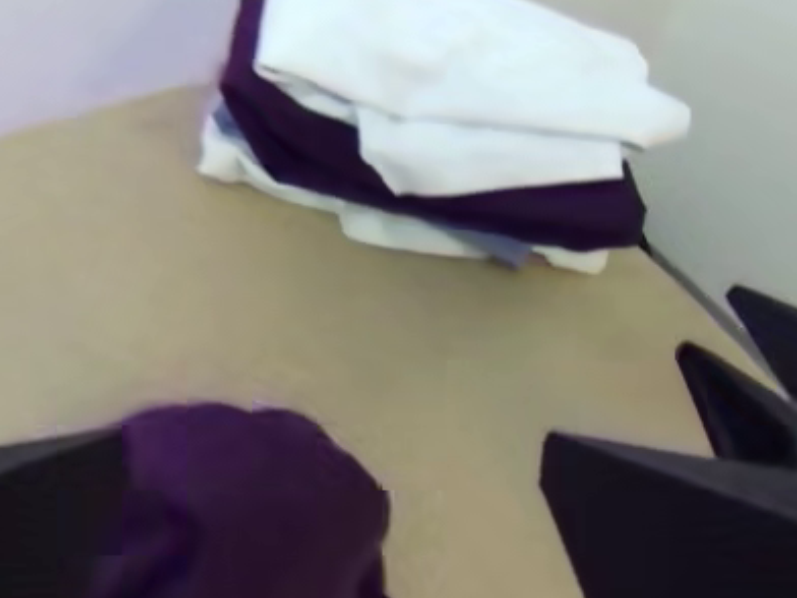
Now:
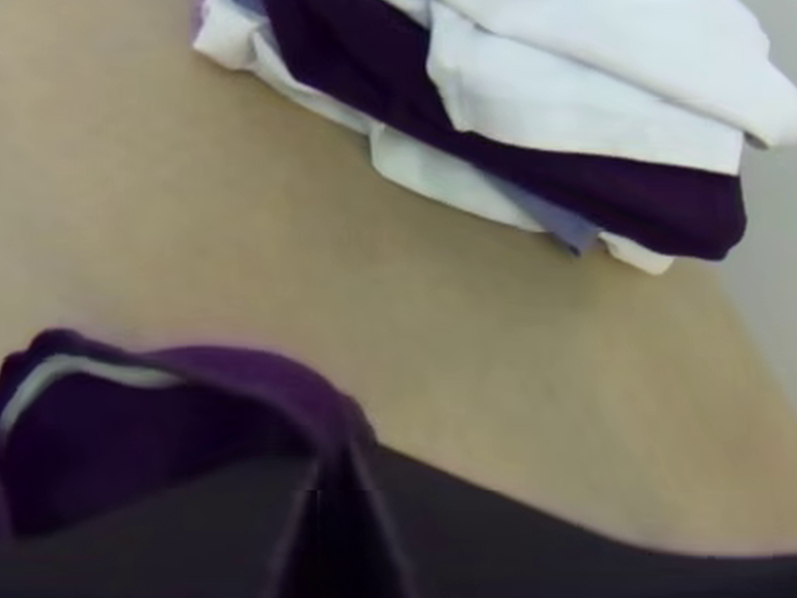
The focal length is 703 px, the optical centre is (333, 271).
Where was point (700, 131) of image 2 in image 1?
[581, 150]
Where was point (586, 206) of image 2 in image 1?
[512, 229]
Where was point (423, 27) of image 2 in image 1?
[353, 126]
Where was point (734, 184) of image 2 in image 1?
[626, 184]
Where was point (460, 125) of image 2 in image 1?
[396, 190]
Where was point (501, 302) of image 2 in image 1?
[457, 315]
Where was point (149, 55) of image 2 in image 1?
[164, 182]
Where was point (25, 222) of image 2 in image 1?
[100, 308]
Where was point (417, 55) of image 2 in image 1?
[353, 147]
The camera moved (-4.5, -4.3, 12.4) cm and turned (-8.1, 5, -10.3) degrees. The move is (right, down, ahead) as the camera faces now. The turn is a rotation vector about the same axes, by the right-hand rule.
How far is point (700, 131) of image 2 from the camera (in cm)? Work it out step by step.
In image 1: (581, 150)
Lens distortion: too large to triangulate
Depth ~ 33.0 cm
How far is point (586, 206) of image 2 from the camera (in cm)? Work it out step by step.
In image 1: (512, 229)
Lens distortion: too large to triangulate
Depth ~ 36.4 cm
